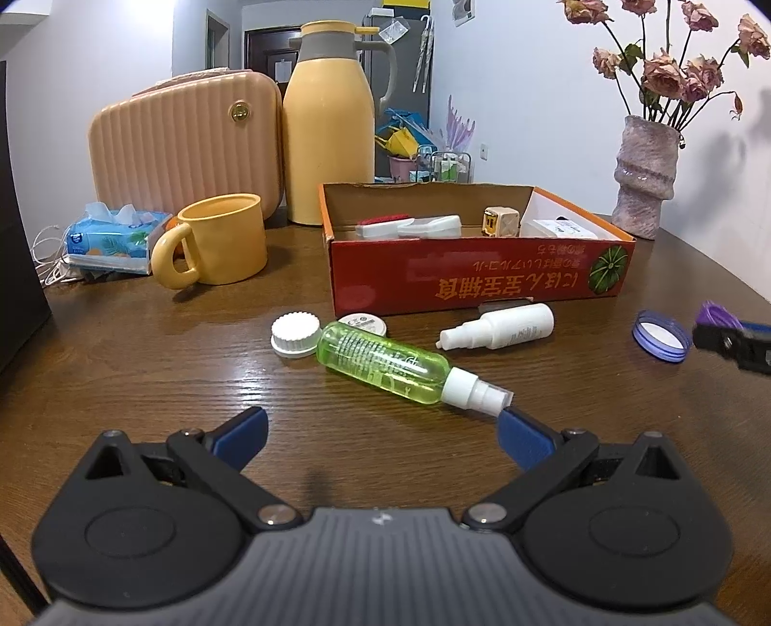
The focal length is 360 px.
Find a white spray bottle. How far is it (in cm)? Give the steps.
Location: (502, 327)
Endpoints: (491, 311), (498, 348)
Size in pixels = √((498 − 491)² + (348 − 311)²) = 38 px
True size ≈ 2.9 cm
Distance from the camera = focal length × true size / size in pixels = 360 × 2.9 / 38 = 27.5 cm
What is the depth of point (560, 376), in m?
0.251
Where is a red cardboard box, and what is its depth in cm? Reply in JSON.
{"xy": [482, 268], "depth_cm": 30.1}
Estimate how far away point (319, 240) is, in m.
0.470
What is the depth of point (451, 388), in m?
0.208
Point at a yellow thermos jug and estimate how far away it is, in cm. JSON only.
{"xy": [326, 131], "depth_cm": 44.6}
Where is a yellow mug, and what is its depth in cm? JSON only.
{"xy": [217, 241], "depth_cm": 33.2}
